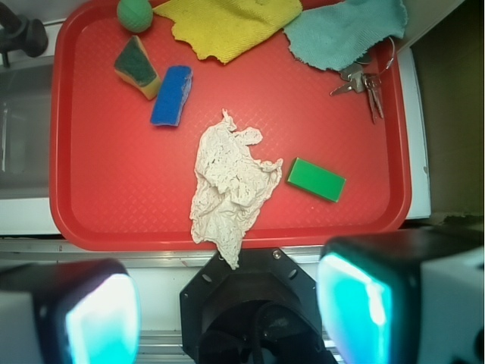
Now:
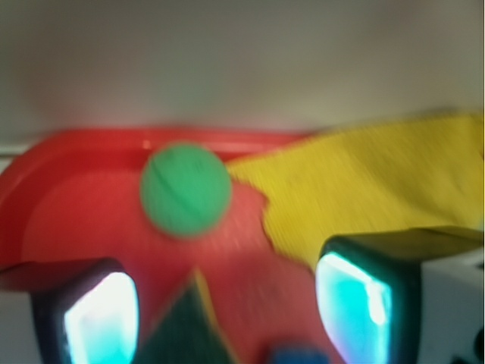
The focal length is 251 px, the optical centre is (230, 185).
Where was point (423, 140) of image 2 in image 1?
out of view
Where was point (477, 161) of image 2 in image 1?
out of view
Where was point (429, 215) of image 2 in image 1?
[246, 19]
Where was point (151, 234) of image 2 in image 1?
[125, 38]
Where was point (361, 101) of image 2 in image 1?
out of view
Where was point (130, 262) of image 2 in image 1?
[117, 48]
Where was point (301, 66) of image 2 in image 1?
out of view
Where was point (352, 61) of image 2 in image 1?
out of view
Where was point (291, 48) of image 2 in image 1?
out of view
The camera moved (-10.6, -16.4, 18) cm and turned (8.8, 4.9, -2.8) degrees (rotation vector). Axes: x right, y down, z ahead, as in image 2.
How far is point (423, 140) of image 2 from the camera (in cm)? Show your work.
Match in image 1: out of view, so can't triangulate
Depth ~ 11.1 cm
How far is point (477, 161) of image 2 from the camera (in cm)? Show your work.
Match in image 1: out of view, so can't triangulate
Depth ~ 13.2 cm
